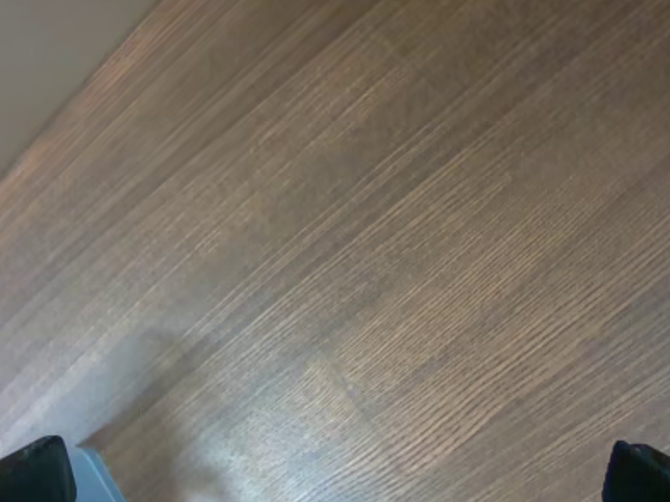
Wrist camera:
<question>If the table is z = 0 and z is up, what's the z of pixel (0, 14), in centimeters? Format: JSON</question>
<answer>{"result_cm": 8.9}</answer>
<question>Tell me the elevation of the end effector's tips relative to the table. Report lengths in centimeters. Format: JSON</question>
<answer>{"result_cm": 25.8}</answer>
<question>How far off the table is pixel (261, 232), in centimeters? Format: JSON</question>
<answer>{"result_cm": 0.0}</answer>
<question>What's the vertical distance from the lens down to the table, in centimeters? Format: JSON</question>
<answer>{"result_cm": 35.2}</answer>
